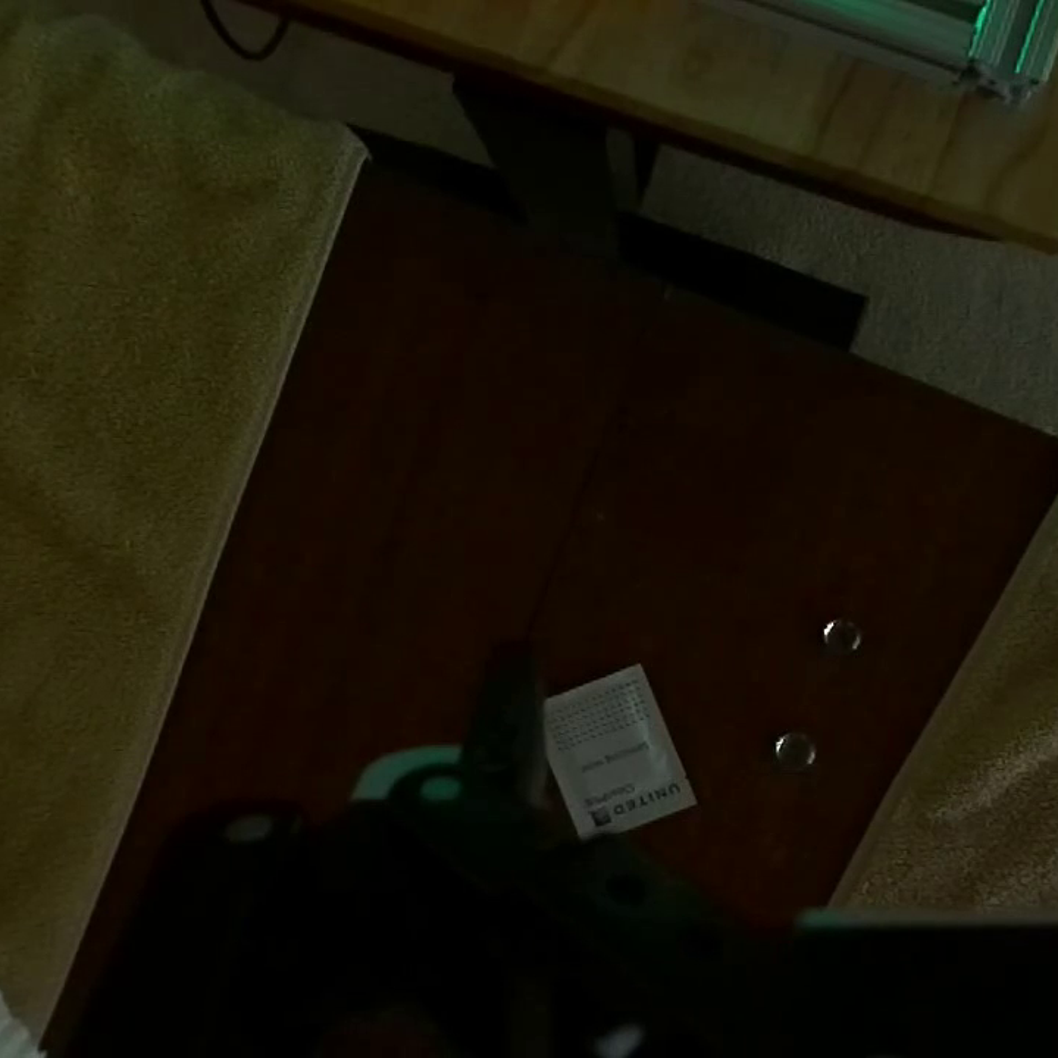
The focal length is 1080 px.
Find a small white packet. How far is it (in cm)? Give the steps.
Location: (619, 773)
Opposite edges: (583, 685), (639, 824)
Size in pixels = √((639 - 583)² + (824 - 685)²) = 150 px
Real size ≈ 7.9 cm
Depth = focal length · real size / size in pixels = 1080 · 7.9 / 150 = 56.9 cm
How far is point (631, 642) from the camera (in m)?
0.556
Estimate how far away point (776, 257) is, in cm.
126.9
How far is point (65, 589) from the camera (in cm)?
55.3
